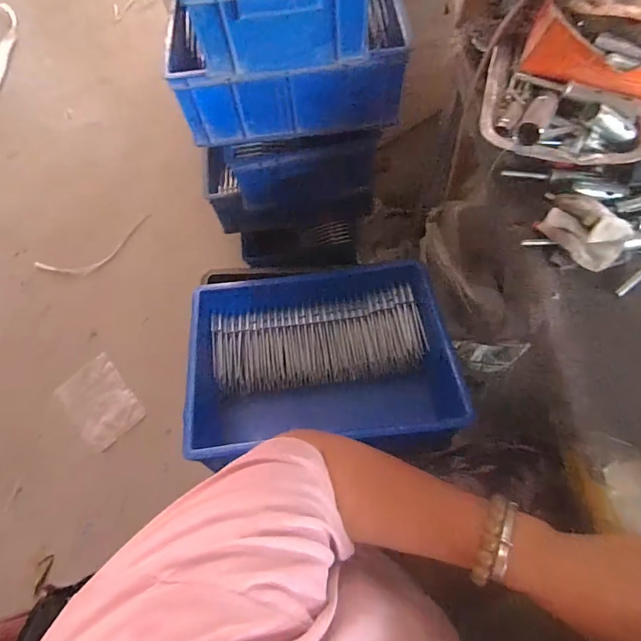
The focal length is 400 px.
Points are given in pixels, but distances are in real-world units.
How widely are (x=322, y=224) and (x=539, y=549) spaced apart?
0.839 meters

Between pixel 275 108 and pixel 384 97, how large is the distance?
19.0 cm

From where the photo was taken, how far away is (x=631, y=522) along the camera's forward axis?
345mm

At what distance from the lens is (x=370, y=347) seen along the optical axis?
71.3cm

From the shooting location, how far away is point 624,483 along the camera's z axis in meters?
0.361

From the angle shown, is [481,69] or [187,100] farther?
[187,100]

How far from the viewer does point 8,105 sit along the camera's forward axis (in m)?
1.476

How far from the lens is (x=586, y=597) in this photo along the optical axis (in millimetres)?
300

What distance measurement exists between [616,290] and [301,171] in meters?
0.604

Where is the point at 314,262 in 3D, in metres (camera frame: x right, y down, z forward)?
(-0.018, -0.156, 1.066)

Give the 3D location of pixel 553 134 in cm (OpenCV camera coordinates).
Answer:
(27.5, -22.0, 47.3)

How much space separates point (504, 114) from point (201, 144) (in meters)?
0.530

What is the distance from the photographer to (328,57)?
602 millimetres

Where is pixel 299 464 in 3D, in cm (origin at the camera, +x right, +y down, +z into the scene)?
(-1.8, 11.8, 33.0)

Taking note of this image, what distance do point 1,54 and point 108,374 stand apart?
1.580m

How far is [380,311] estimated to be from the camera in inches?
27.62

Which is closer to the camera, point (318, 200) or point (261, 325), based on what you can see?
point (261, 325)

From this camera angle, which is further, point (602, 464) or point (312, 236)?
point (312, 236)

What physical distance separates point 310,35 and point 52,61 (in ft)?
5.547

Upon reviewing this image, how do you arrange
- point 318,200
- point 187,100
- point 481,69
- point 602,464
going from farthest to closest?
point 318,200
point 187,100
point 481,69
point 602,464

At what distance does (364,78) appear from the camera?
66.3 cm

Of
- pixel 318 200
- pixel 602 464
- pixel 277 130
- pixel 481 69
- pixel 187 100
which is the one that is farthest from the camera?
pixel 318 200

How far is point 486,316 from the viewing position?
781mm
